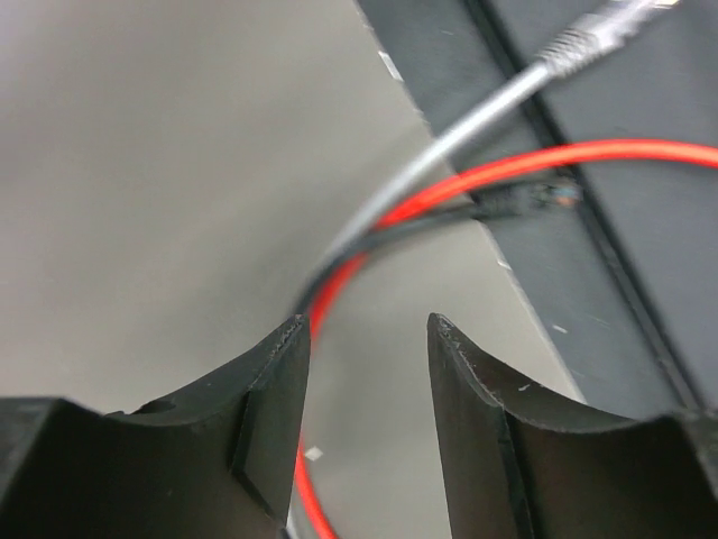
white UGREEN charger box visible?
No
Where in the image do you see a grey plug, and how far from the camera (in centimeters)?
(583,38), 15.1 cm
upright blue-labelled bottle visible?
No
